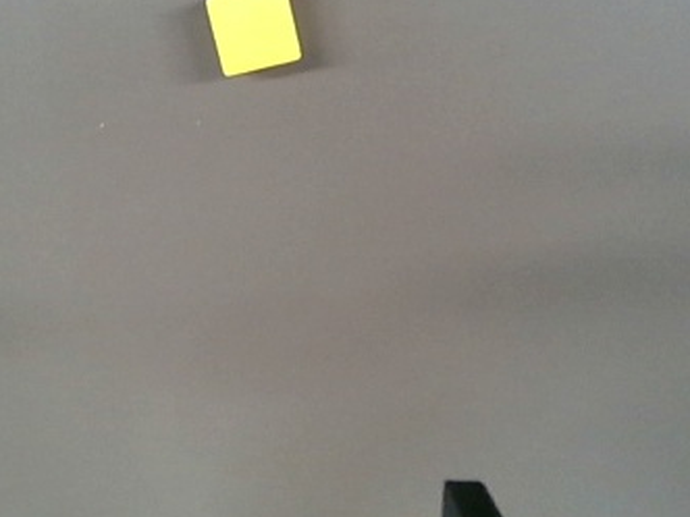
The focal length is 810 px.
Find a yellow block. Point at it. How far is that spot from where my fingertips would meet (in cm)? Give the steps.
Where the fingertips would meet: pixel (214, 501), depth ≈ 16.4 cm
Yellow block: pixel (254, 30), depth ≈ 49.4 cm
Ahead = object depth - fingertip depth = 49.4 - 16.4 = 33.0 cm
Right of the fingertips ≈ 0.3 cm
Down from the fingertips ≈ -16.9 cm
Distance = √(ahead² + right² + down²) = √(33.0² + 0.3² + (-16.9)²) = 37.1 cm
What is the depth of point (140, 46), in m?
0.54
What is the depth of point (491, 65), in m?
0.54
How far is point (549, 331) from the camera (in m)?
0.59
